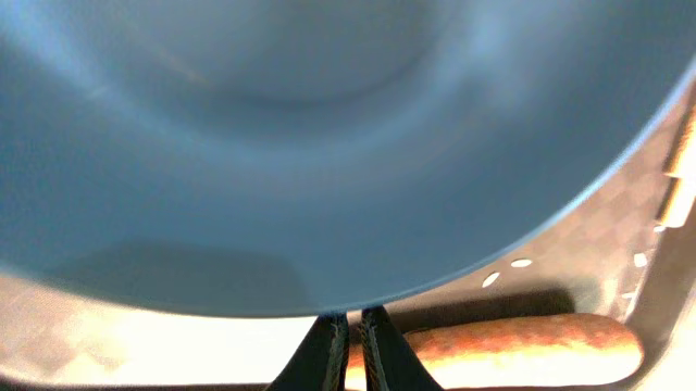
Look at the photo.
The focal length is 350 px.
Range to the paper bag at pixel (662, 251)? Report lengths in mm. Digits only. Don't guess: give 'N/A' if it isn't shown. N/A
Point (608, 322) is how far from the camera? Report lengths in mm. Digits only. 146
